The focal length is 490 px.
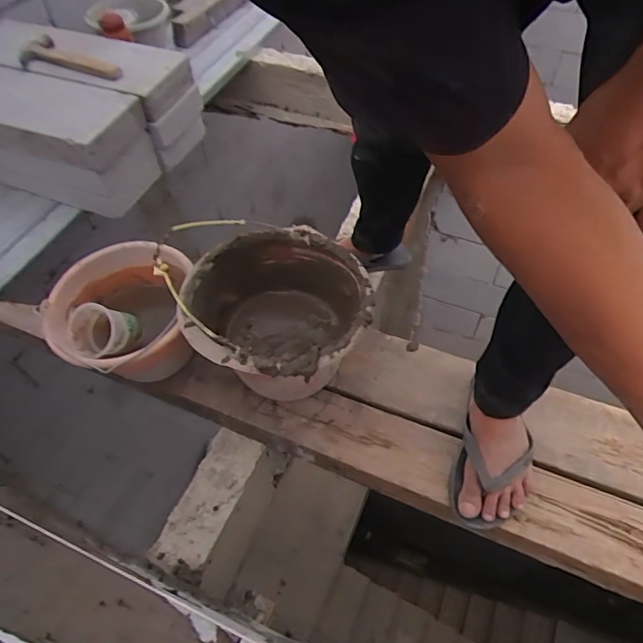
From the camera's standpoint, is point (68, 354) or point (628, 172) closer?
point (628, 172)

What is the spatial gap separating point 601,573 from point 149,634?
640 millimetres

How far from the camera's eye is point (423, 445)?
0.798 metres

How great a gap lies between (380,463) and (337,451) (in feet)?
0.238

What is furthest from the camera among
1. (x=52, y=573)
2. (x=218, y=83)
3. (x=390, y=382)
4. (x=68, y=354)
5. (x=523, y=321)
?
(x=218, y=83)

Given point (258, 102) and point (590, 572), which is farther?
point (258, 102)

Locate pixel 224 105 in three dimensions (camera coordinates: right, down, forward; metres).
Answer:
(-0.353, -0.786, 1.776)

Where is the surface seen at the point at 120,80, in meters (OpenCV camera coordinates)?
(-0.483, -0.579, 1.173)

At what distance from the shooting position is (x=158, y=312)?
3.155ft

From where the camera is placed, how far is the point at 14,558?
1.277 feet

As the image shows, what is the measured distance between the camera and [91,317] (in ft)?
2.795

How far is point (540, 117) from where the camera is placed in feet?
0.993

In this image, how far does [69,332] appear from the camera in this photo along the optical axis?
81.4 centimetres

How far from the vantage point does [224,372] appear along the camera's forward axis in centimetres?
91.5

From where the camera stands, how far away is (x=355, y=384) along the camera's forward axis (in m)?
0.875

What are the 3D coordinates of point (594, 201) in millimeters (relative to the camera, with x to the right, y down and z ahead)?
(180, -80, 322)

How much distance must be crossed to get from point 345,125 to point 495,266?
88.1 centimetres

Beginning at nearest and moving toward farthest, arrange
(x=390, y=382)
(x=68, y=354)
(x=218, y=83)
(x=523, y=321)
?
(x=523, y=321) < (x=68, y=354) < (x=390, y=382) < (x=218, y=83)

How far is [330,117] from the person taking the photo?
1.788 meters

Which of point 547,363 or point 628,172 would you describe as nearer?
point 628,172

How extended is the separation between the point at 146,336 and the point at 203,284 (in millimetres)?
178

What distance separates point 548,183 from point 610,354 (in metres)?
0.120

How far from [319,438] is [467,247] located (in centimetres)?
151.0
